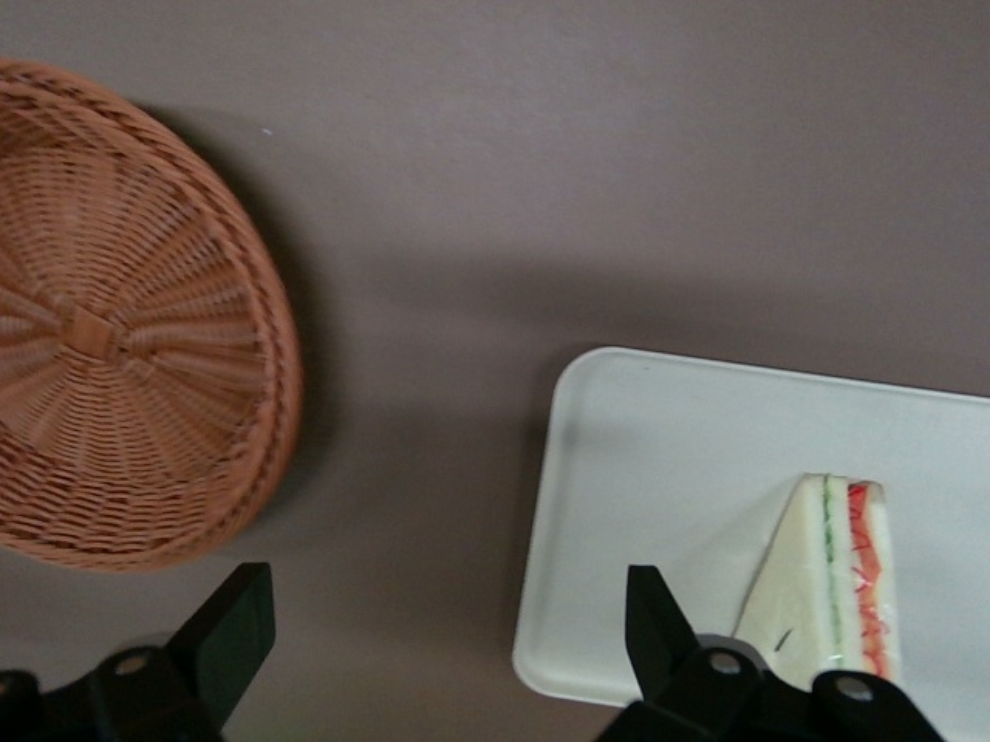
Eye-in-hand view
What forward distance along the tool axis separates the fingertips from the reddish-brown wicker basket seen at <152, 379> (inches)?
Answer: Around 8.7 in forward.
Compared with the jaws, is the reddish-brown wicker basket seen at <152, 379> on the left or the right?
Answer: My answer: left.
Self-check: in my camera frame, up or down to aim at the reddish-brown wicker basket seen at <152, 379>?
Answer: The gripper should go up.
